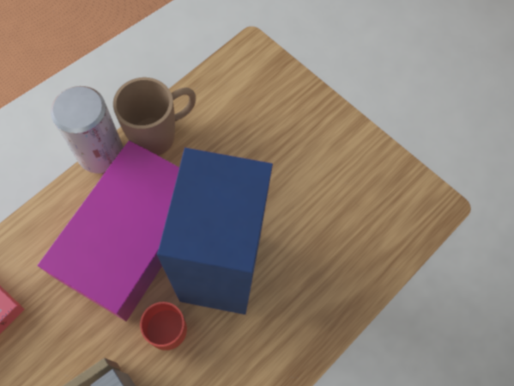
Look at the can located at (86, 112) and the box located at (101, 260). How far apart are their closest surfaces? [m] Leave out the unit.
0.017
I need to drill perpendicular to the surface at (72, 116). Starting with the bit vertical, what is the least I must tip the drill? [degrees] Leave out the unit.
0
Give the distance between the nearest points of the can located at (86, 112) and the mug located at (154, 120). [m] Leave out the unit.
0.006
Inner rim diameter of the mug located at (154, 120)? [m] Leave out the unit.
0.068
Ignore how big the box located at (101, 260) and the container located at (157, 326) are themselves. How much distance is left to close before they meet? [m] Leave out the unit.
0.023
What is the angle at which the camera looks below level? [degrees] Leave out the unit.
67
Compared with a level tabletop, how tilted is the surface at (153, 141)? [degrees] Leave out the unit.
86
